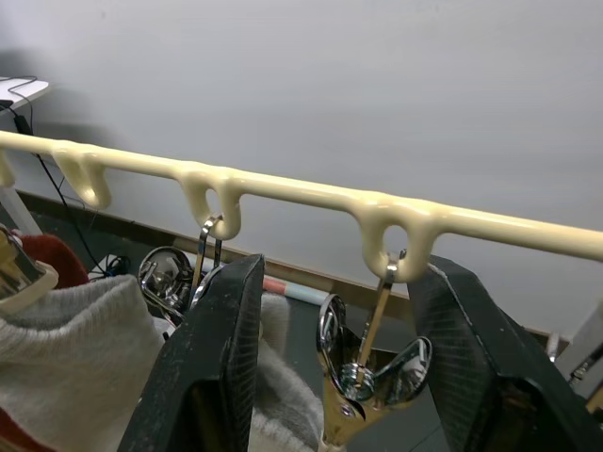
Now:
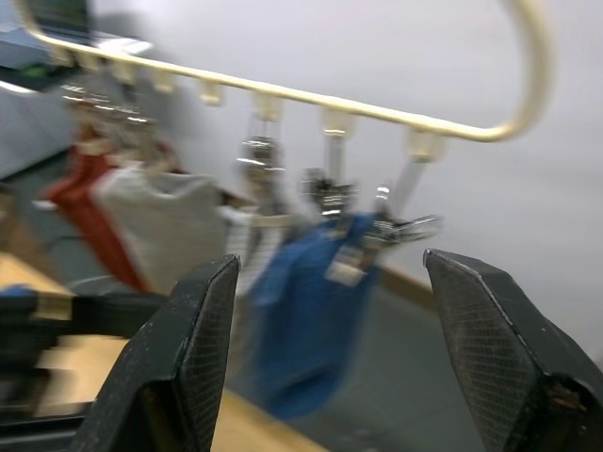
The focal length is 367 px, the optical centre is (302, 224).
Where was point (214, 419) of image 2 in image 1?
on the gripper
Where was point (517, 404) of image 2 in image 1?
on the gripper
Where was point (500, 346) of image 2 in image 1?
on the gripper
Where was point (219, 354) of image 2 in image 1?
on the gripper
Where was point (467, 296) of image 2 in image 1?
on the gripper
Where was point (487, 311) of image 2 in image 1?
on the gripper
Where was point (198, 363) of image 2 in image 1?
on the gripper
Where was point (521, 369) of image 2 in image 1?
on the gripper
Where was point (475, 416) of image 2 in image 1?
on the gripper
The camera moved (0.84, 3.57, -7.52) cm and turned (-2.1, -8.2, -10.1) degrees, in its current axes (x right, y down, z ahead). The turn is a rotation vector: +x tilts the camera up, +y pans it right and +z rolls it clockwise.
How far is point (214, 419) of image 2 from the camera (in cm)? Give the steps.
Match in image 1: it moves with the camera, so can't triangulate
Estimated depth ≈ 7.6 cm
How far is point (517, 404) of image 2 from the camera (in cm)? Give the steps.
Match in image 1: it moves with the camera, so can't triangulate
Estimated depth ≈ 6.2 cm
